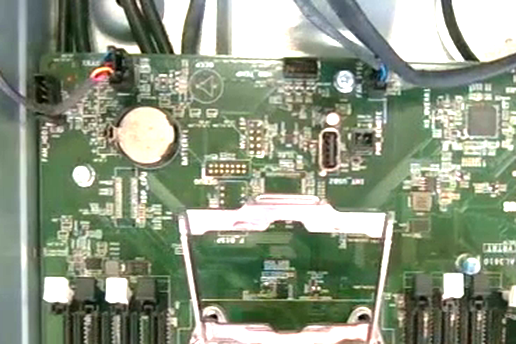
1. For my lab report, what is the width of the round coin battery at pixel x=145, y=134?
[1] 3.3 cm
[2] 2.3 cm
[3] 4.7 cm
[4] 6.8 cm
[2] 2.3 cm
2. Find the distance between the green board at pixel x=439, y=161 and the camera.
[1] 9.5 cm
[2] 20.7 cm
[2] 20.7 cm
